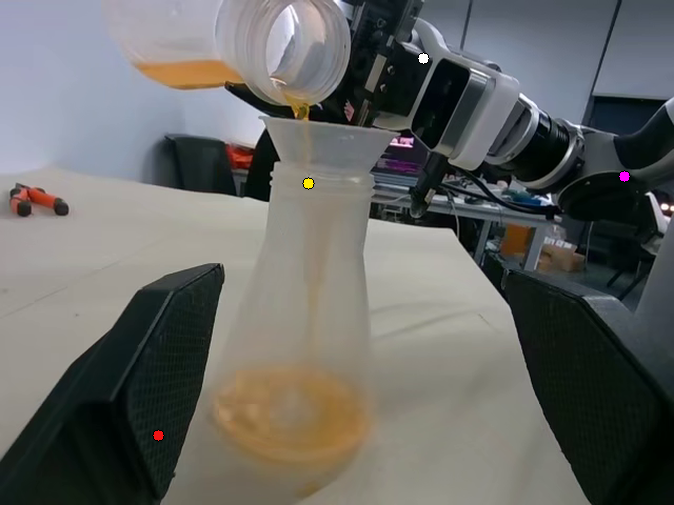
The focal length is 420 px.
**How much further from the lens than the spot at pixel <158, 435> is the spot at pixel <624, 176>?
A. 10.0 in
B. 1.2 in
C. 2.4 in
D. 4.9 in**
A

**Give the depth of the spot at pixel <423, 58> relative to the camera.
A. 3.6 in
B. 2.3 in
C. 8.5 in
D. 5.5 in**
C

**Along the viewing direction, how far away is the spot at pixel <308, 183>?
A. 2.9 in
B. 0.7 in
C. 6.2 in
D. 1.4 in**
C

